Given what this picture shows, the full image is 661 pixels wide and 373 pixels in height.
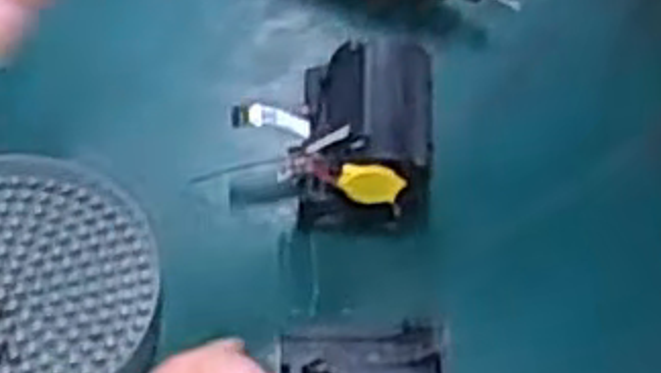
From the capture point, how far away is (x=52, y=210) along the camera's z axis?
1.600 ft

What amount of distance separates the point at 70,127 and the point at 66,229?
48mm

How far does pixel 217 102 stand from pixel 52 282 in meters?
0.110

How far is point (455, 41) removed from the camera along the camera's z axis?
0.565 m

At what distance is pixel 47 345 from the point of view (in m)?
0.452

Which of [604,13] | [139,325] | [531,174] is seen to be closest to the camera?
[139,325]

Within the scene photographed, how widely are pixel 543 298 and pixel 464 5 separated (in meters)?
0.146

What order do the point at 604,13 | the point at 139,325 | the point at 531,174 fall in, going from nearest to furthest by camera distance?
the point at 139,325, the point at 531,174, the point at 604,13

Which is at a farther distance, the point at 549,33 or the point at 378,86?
the point at 549,33

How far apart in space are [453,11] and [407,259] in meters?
0.134

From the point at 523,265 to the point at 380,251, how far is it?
0.191 feet

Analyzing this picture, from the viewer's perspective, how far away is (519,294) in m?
0.501

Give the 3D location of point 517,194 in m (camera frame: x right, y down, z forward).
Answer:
(0.077, 0.003, 0.520)

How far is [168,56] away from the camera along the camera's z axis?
0.549 m

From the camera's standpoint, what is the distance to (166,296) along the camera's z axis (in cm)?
47.5

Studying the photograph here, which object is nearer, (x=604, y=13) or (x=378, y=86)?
(x=378, y=86)

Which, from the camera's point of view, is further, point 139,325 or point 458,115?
point 458,115

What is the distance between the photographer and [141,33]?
0.554 meters

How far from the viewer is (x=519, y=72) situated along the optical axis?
22.02 inches

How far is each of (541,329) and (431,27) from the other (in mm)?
150

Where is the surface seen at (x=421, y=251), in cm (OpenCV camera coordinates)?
(3.6, 2.6, 50.0)

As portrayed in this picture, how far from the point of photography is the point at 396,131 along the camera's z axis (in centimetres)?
47.6

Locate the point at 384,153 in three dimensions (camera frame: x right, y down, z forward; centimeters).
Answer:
(2.0, -1.2, 47.3)
